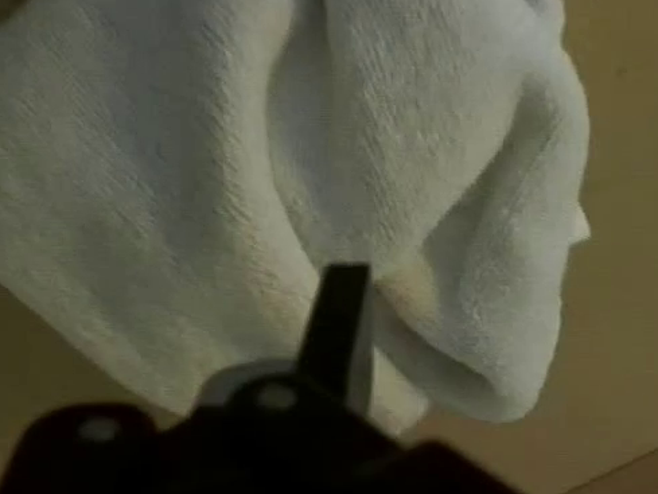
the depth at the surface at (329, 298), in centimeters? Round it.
14cm

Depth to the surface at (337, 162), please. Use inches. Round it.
11in

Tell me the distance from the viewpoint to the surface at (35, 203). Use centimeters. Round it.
29cm

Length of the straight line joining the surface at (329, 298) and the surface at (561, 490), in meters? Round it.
0.34m

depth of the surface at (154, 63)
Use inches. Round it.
11in

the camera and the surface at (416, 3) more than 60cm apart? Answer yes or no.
no

